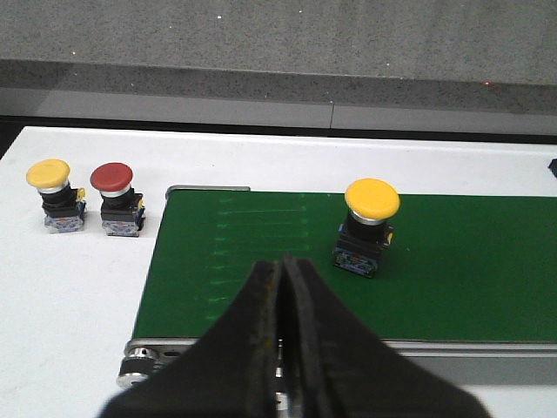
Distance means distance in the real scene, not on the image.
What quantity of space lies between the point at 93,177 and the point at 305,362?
0.38 metres

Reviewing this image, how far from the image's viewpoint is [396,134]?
23.42 inches

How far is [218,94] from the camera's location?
0.54 m

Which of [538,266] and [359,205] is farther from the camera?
[538,266]

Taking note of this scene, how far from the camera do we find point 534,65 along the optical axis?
555 millimetres

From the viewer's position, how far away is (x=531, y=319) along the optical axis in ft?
1.05

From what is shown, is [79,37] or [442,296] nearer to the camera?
[442,296]

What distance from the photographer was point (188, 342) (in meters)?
0.30

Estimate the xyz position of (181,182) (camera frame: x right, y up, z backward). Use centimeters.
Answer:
(-11.7, 0.9, -51.3)

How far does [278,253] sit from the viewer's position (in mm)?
355

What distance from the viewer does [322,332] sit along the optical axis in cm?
7.9

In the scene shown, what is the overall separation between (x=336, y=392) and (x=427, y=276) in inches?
12.07

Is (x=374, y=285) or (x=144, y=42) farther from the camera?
(x=144, y=42)

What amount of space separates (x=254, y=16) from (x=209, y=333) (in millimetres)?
629

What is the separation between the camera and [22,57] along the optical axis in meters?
0.52

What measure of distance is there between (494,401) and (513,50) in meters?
0.46

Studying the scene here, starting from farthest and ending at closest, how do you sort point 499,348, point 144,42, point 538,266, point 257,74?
point 144,42, point 257,74, point 538,266, point 499,348

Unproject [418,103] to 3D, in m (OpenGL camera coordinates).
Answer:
(0.177, 0.110, -0.545)

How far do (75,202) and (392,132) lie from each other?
40.7cm

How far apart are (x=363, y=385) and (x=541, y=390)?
37.4cm

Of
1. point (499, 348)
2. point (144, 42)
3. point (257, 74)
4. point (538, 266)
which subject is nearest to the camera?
point (499, 348)

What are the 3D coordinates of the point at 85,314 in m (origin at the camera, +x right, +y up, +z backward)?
(-0.172, -0.111, -0.383)

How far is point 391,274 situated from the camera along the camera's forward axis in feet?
1.13
